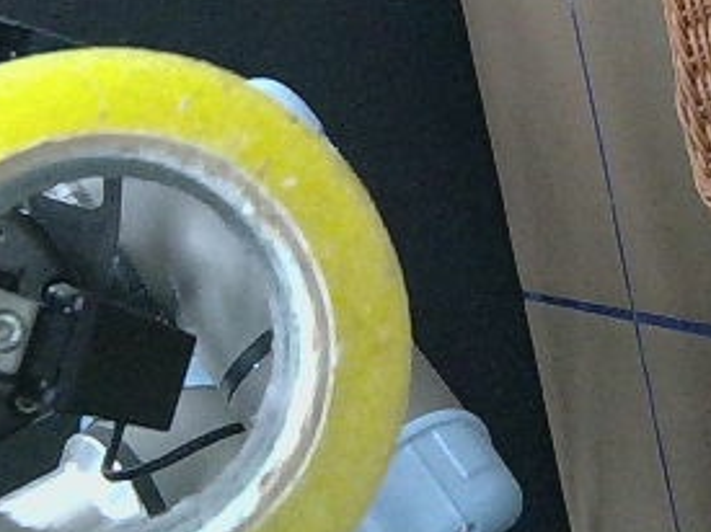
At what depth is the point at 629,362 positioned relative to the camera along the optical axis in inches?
40.57

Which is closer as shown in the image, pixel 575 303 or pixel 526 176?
pixel 575 303

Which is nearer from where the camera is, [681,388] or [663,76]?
[663,76]

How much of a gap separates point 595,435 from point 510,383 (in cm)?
21.6

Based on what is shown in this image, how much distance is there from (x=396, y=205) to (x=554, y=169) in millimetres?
296

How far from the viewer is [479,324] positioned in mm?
1400

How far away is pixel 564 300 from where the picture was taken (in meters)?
1.211

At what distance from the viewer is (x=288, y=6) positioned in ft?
4.519

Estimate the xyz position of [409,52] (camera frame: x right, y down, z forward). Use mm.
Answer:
(63, -248, 1387)

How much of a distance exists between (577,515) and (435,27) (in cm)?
58.5

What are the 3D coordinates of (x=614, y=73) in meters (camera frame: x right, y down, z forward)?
(0.198, -0.148, 0.910)

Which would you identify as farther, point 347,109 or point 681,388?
point 347,109

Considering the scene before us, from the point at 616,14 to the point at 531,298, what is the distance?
20.25 inches

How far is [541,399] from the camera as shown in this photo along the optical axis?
1407mm

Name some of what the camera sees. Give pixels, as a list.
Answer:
- roll (89, 94)

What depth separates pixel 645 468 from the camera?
1052 millimetres

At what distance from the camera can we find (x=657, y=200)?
881mm

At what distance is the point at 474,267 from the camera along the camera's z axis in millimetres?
1397
